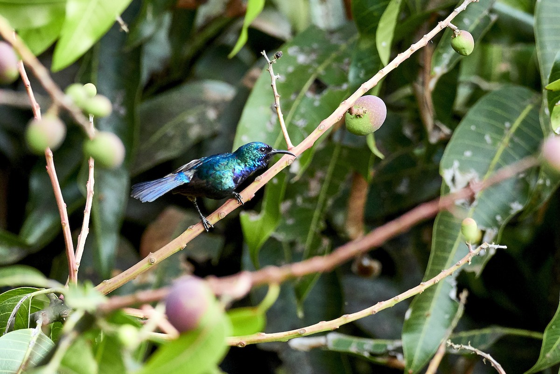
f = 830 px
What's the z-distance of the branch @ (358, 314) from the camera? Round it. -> 44 cm
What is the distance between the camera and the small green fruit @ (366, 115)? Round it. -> 45 cm
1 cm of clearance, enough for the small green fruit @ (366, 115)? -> nope
